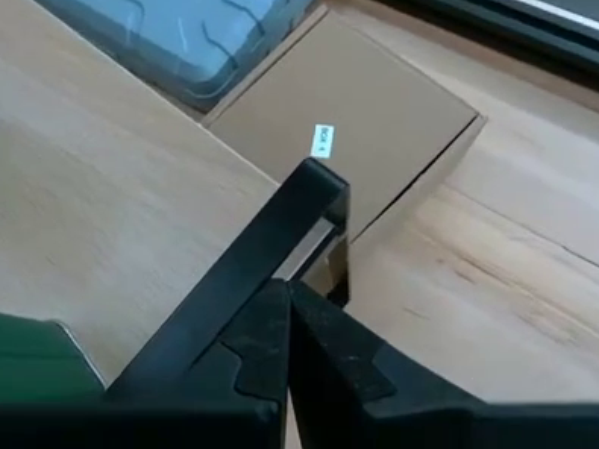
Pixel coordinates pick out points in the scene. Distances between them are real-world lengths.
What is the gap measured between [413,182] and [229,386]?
193mm

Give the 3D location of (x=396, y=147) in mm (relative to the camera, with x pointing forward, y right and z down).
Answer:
(242, 46, -37)

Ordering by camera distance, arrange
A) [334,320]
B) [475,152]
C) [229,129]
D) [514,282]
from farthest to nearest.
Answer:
[475,152]
[514,282]
[229,129]
[334,320]

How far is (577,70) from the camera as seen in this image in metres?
0.294

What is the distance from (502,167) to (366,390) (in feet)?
0.838

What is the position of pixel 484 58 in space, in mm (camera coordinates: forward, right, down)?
(308, 110, -100)

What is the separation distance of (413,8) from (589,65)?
10.4 cm

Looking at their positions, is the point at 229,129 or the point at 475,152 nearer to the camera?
the point at 229,129

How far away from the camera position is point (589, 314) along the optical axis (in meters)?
0.265

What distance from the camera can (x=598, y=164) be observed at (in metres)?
0.285

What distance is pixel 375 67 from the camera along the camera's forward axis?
0.256m

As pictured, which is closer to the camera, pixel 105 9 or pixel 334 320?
pixel 334 320

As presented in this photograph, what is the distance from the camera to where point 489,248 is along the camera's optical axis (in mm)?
278

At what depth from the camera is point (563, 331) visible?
0.864 feet

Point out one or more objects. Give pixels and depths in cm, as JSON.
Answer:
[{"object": "tan cardboard box", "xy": [370, 122], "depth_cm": 24.7}]

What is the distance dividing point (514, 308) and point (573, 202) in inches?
2.64

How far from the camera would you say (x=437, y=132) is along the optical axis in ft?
0.797

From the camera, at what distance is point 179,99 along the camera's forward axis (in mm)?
306
